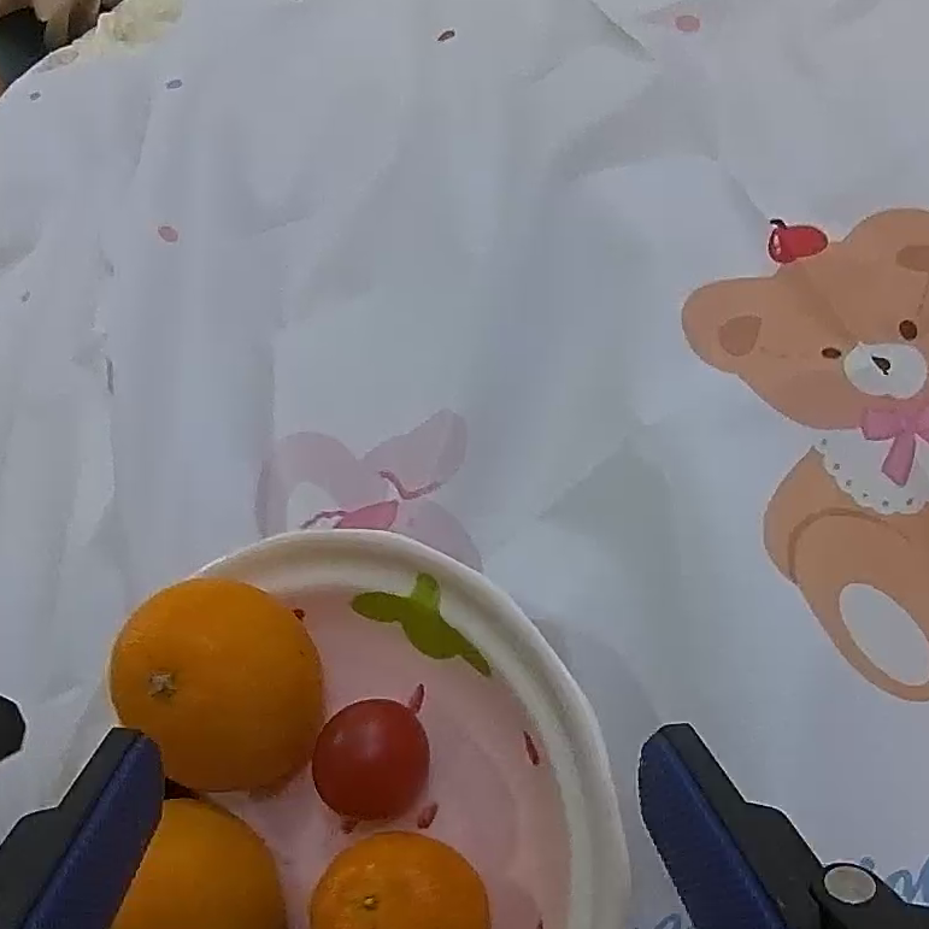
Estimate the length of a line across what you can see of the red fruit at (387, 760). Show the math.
Actual size ≈ 3.2 cm
Edges: (311, 760), (430, 760)
Size in the image = 430 − 311 = 119 px
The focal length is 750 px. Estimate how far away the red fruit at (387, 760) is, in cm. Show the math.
Distance from the camera = focal length × actual size ÷ size in the image = 750 × 3.2 ÷ 119 = 20.2 cm
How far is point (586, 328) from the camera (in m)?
0.212
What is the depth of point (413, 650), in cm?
20.5
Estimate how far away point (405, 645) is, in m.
0.206
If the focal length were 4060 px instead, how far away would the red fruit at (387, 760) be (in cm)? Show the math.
Distance from the camera = focal length × actual size ÷ size in the image = 4060 × 3.2 ÷ 119 = 109.2 cm
